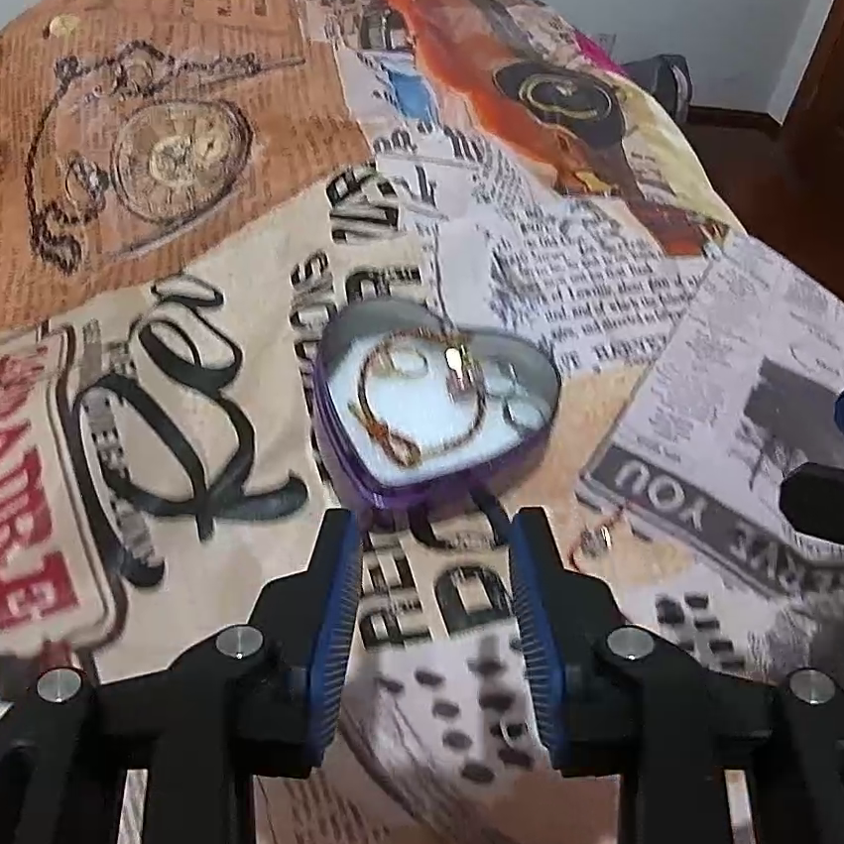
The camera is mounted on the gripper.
I want a half-size crop that includes the part of the bed cover at [185, 176]. Which half do I discard, right or left?
A: right
B: left
A
Say the bed cover at [185, 176] is blown rightward. Does it drift toward the middle or the edge of the image?
A: the middle
B: the edge
A
